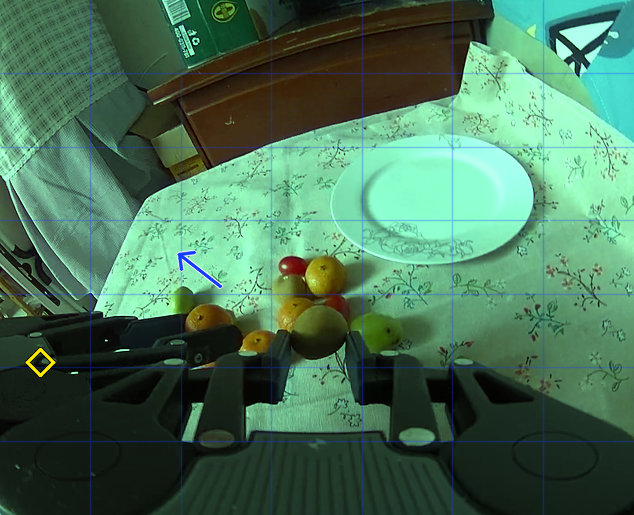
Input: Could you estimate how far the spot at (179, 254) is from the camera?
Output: 39.3 centimeters
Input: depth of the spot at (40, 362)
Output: 10.1 centimeters
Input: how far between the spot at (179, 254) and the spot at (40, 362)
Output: 30.1 centimeters
